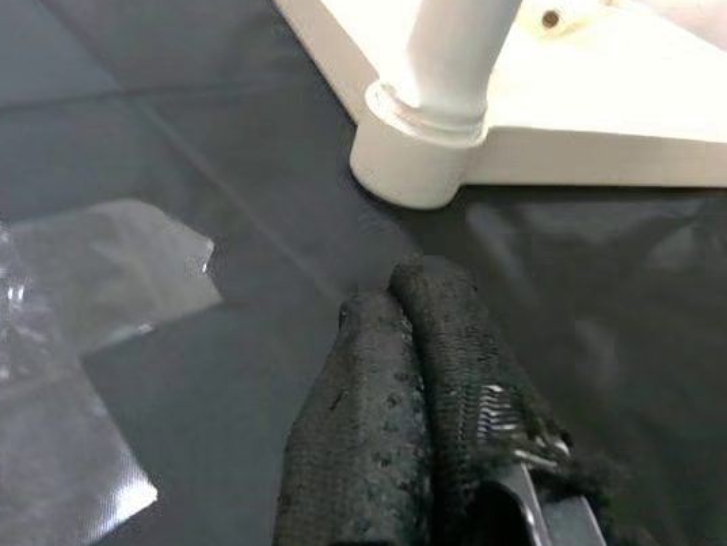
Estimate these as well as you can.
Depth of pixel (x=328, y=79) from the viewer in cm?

Roughly 28.9 centimeters

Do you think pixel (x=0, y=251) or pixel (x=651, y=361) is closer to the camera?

Pixel (x=0, y=251)

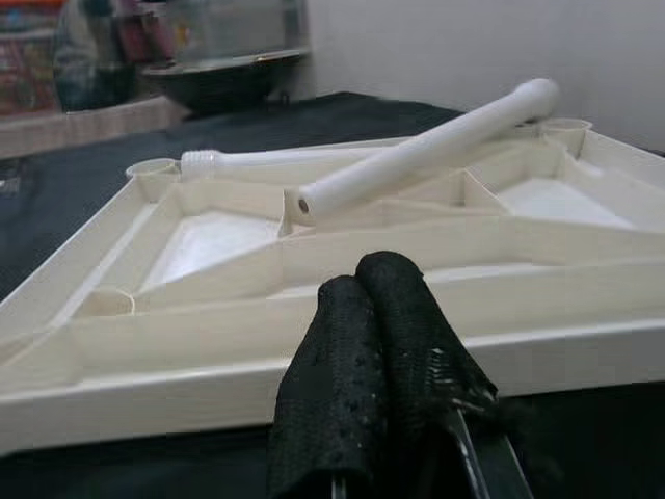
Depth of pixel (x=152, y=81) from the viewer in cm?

Roughly 90.7 centimeters

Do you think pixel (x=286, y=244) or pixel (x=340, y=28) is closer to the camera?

Pixel (x=286, y=244)

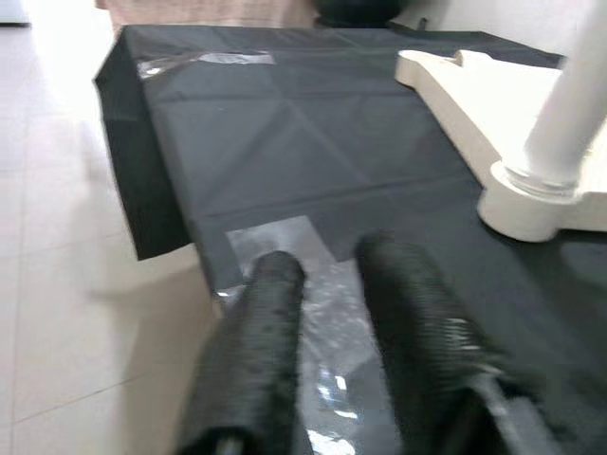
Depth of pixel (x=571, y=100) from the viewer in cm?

Roughly 21.9 centimeters

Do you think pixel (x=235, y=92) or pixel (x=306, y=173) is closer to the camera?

Pixel (x=306, y=173)

